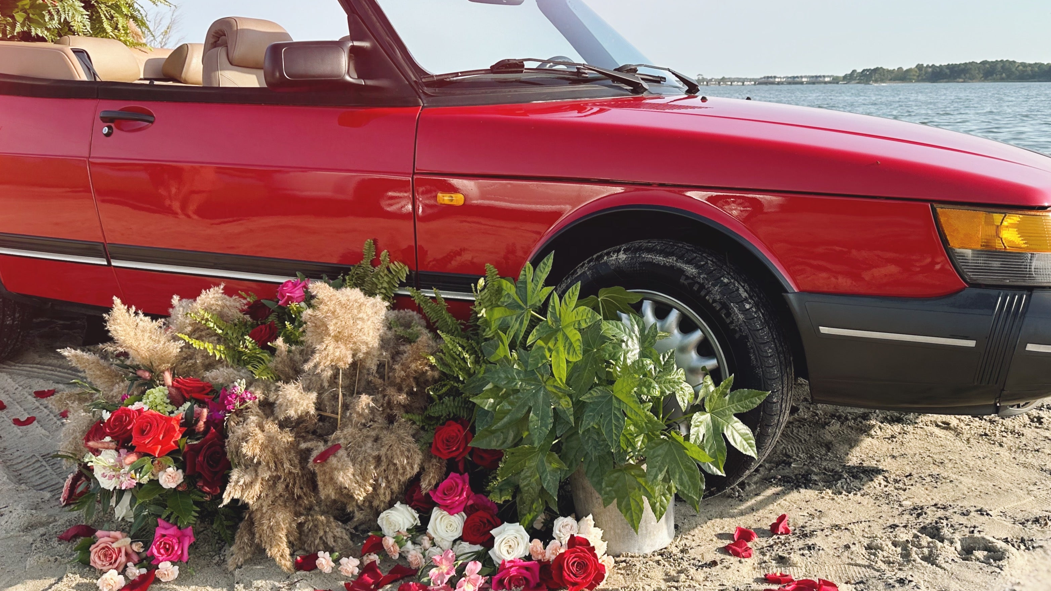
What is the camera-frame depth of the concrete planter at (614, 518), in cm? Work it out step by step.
Edges: (572, 495), (674, 533)
True size parallel to the image plane ≈ 31.5 cm
Size in the image = √((674 − 572)² + (533 − 495)²) = 109 px
Focal length ≈ 940 px
Distance = focal length × true size ÷ size in the image = 940 × 31.5 ÷ 109 = 271.7 cm
